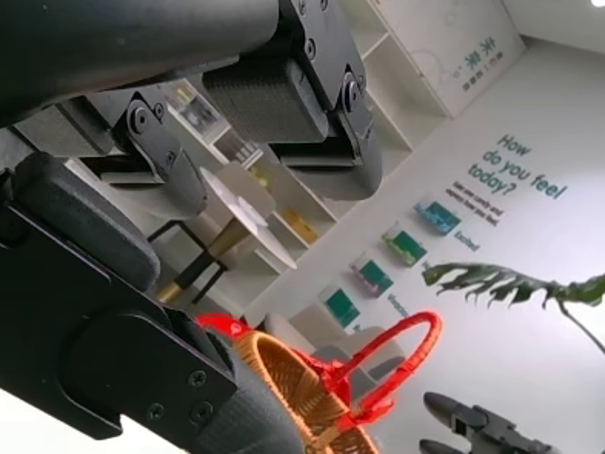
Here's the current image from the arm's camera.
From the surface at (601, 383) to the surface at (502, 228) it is 1.05 m.
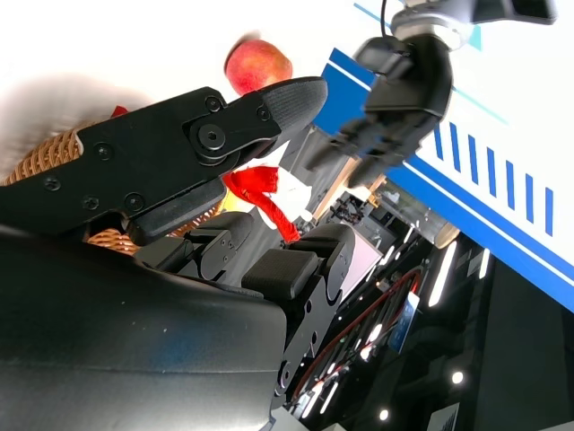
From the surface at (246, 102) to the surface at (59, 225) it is 0.05 m.
